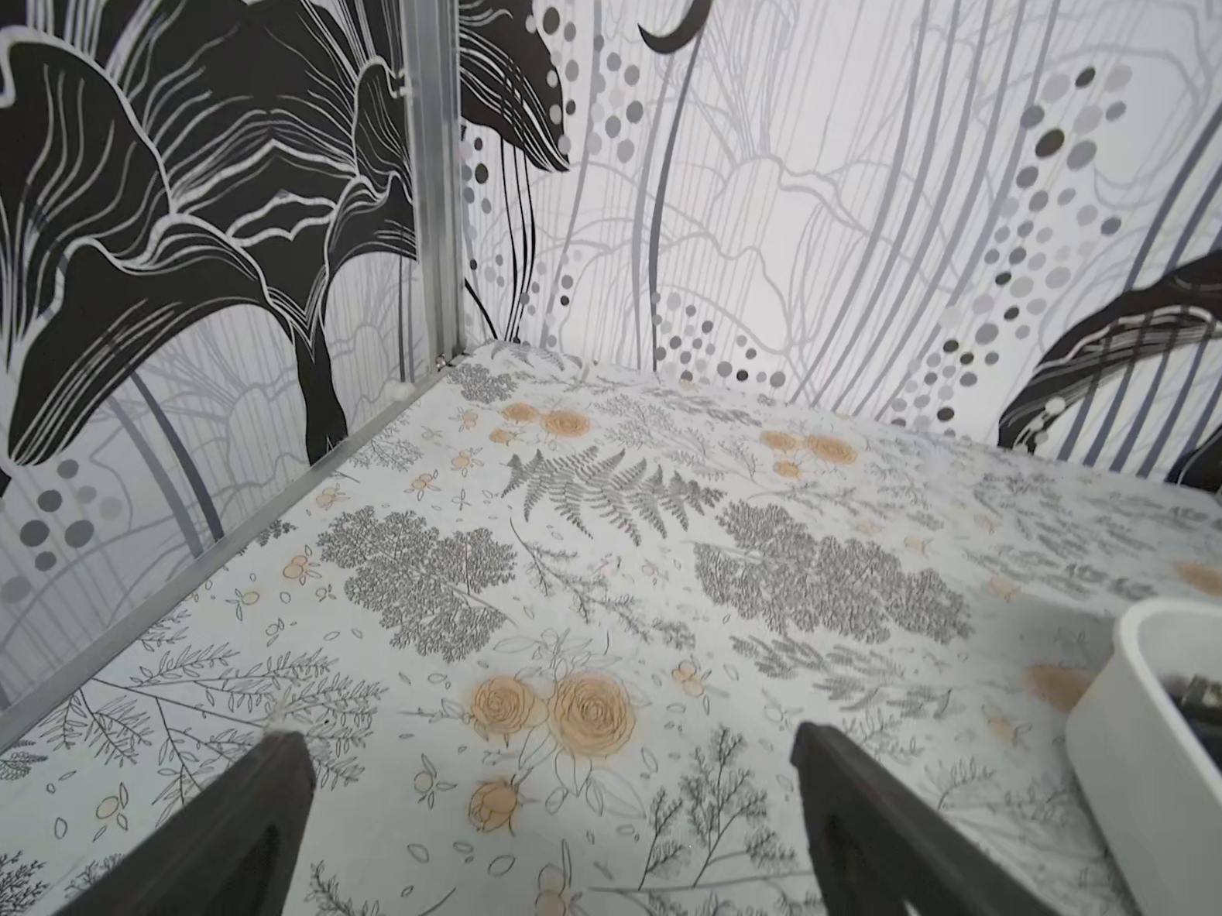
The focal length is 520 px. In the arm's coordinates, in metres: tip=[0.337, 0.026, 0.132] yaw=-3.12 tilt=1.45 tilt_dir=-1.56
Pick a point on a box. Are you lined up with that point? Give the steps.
Box: pixel (1153, 746)
Spot straight below the gripper: below the picture
Offset right in the picture ~ 0.210 m
Offset up in the picture ~ 0.041 m
Picture right, in the arm's axes = (cos(yaw), sin(yaw)) = (cos(-3.12), sin(-3.12)) = (-1.000, -0.022)
Picture up, in the arm's axes = (-sin(yaw), cos(yaw)) = (0.022, -1.000)
Move = offset right * picture right + offset up * picture up = 0.210 * (-1.000, -0.022) + 0.041 * (0.022, -1.000) = (-0.209, -0.046) m
Goal = tip + move = (0.337, 0.026) + (-0.209, -0.046) = (0.128, -0.020) m
Distance to move = sqrt((-0.209)**2 + (-0.046)**2) = 0.214 m
Lined up (within 0.02 m)? 0.214 >= 0.02, so no
